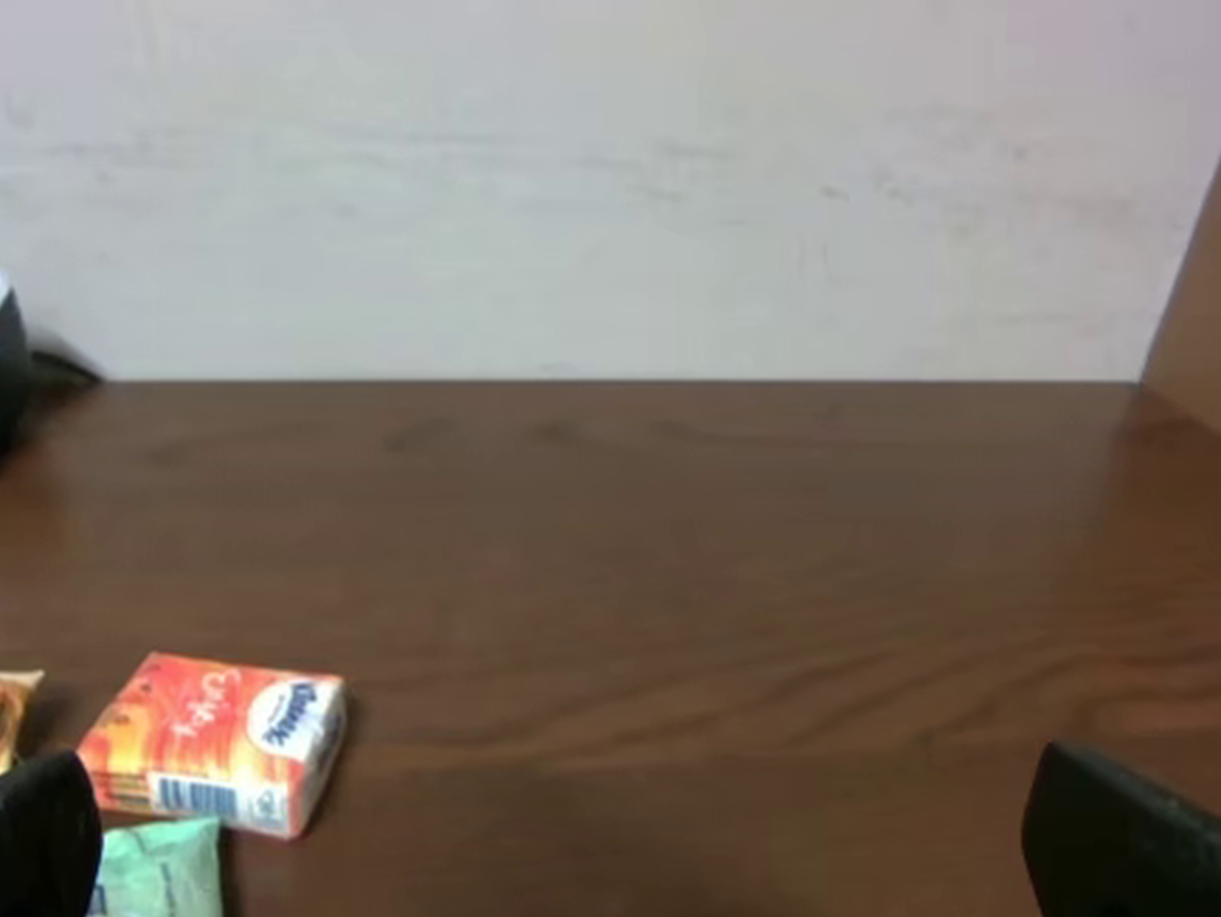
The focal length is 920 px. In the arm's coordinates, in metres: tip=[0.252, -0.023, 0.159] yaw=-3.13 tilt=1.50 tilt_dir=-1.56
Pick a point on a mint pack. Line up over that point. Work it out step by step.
Mint pack: at (167, 915)
Where the gripper would land: below the image
Gap right in the image ≈ -0.098 m
Gap up in the image ≈ 0.091 m
Image right, in the arm's axes = (cos(yaw), sin(yaw)) = (cos(-3.13), sin(-3.13)) = (-1.000, -0.012)
Image up, in the arm's axes = (-sin(yaw), cos(yaw)) = (0.012, -1.000)
Move = gap right × image right + gap up × image up = -0.098 × (-1.000, -0.012) + 0.091 × (0.012, -1.000) = (0.099, -0.090) m
Goal = tip + move = (0.252, -0.023) + (0.099, -0.090) = (0.351, -0.113) m
Distance to move = √(0.099² + (-0.090)²) = 0.134 m
Lined up already (within 0.02 m)? 0.134 ≥ 0.02, so no
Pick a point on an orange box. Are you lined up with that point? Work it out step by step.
Orange box: at (215, 744)
Where the gripper would land: below the image
Gap right in the image ≈ -0.104 m
Gap up in the image ≈ 0.151 m
Image right, in the arm's axes = (cos(yaw), sin(yaw)) = (cos(-3.13), sin(-3.13)) = (-1.000, -0.012)
Image up, in the arm's axes = (-sin(yaw), cos(yaw)) = (0.012, -1.000)
Move = gap right × image right + gap up × image up = -0.104 × (-1.000, -0.012) + 0.151 × (0.012, -1.000) = (0.106, -0.150) m
Goal = tip + move = (0.252, -0.023) + (0.106, -0.150) = (0.358, -0.173) m
Distance to move = √(0.106² + (-0.150)²) = 0.184 m
Lined up (within 0.02 m)? 0.184 ≥ 0.02, so no
